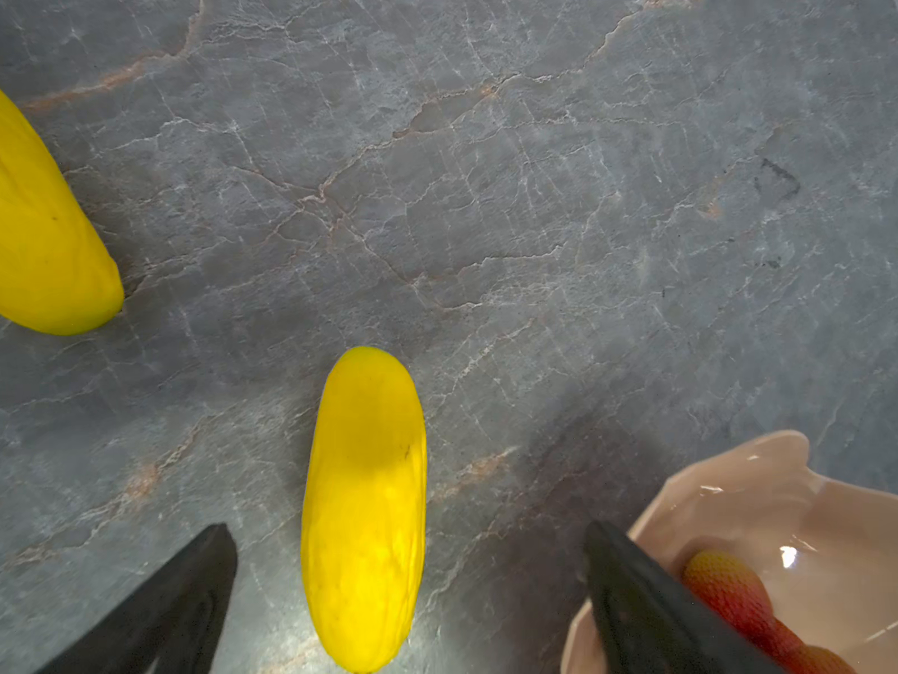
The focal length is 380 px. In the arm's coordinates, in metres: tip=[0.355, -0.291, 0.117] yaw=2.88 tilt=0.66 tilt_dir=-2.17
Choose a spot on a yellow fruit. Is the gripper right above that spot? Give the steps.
Yellow fruit: pixel (362, 507)
Spot straight below the gripper: (361, 497)
Offset right in the image: about 0.000 m
Offset up in the image: about -0.004 m
Image right, in the arm's axes = (cos(yaw), sin(yaw)) = (cos(2.88), sin(2.88)) = (-0.966, 0.259)
Image up, in the arm's axes = (-sin(yaw), cos(yaw)) = (-0.259, -0.966)
Move = offset right * image right + offset up * image up = 0.000 * (-0.966, 0.259) + (-0.004) * (-0.259, -0.966) = (0.001, 0.004) m
Goal = tip + move = (0.355, -0.291) + (0.001, 0.004) = (0.356, -0.287) m
Length of the move = sqrt(0.001^2 + 0.004^2) = 0.004 m
Lined up (within 0.02 m)? 0.004 < 0.02, so yes
